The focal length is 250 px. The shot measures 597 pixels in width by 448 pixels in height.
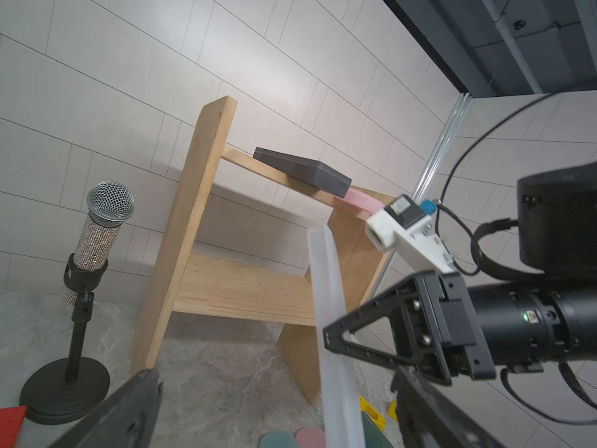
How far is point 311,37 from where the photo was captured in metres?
0.65

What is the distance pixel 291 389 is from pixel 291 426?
0.09 metres

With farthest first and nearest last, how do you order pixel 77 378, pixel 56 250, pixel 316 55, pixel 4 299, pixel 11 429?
pixel 316 55
pixel 56 250
pixel 4 299
pixel 77 378
pixel 11 429

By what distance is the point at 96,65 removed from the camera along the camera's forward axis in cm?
47.3

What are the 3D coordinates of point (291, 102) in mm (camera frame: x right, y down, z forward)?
(-21, -299, 675)

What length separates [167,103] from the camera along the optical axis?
54.6cm

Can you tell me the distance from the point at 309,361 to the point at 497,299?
48.9 cm

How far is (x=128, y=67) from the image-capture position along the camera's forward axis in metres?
0.50

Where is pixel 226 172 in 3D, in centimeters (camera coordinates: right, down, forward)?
(-19.1, -12.5, 64.8)

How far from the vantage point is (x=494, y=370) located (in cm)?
16.9

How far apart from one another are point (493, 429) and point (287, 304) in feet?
2.22

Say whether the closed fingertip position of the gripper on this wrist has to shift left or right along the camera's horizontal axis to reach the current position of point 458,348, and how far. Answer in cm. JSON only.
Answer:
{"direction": "right", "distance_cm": 11.4}

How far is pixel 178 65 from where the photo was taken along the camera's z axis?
1.759 feet

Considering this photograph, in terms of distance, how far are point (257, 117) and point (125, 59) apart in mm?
293

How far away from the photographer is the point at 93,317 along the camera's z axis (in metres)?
0.50

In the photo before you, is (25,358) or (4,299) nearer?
(25,358)

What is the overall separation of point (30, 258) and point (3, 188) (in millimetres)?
145

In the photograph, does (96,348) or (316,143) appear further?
(316,143)

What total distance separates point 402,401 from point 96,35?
68.8 centimetres

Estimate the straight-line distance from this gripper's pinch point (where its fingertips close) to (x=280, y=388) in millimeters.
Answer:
542

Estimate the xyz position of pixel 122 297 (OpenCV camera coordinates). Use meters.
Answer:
(-0.463, 0.181, 0.613)

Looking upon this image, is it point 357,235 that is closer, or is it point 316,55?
point 357,235

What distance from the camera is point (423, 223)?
239 mm

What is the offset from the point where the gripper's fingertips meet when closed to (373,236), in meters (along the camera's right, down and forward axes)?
(0.079, -0.042, 0.158)

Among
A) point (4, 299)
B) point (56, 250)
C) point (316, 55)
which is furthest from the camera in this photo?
point (316, 55)

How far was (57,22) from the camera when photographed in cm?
43.3

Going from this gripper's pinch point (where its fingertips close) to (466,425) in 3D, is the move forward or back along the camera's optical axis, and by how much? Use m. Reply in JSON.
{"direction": "back", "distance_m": 0.029}
